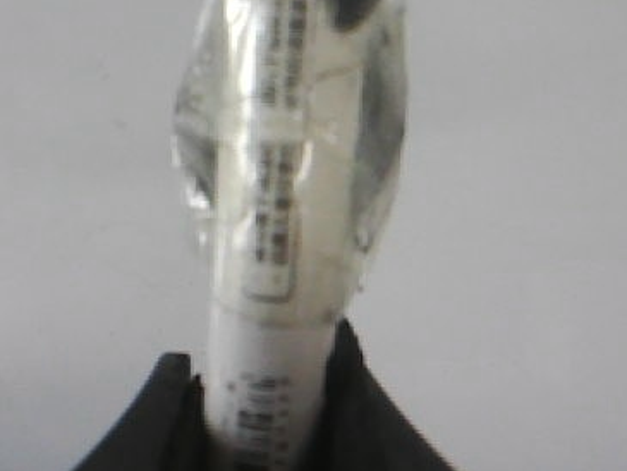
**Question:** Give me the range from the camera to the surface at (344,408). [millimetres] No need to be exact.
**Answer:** ~103 mm.

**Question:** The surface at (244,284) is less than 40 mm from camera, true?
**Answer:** No.

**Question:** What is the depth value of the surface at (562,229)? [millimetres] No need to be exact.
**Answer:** ~281 mm.

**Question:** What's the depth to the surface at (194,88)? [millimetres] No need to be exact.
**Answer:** ~97 mm.

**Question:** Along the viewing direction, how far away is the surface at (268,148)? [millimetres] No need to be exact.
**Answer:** ~92 mm.

